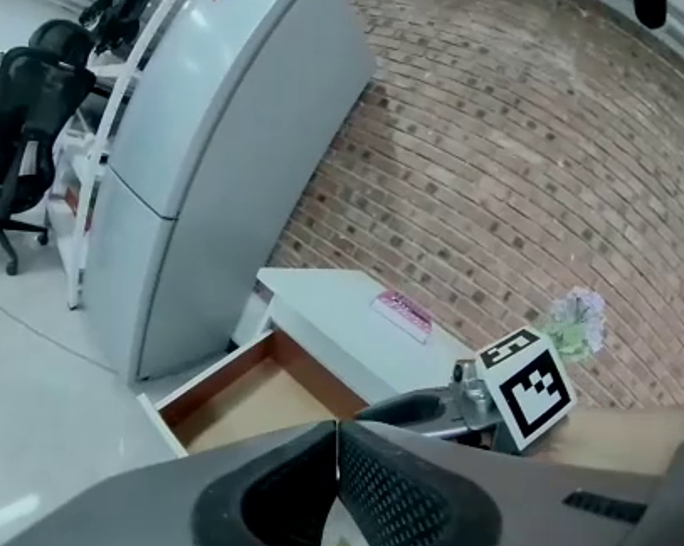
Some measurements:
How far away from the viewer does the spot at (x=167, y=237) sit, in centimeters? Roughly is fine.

63 centimeters

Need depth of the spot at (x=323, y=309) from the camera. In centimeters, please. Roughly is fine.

47 centimeters

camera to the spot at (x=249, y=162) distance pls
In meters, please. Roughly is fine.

0.74 meters

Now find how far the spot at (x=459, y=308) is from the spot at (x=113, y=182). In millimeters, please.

1346 millimeters

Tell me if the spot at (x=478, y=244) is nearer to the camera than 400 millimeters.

no

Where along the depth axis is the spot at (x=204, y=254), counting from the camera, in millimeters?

789 millimeters

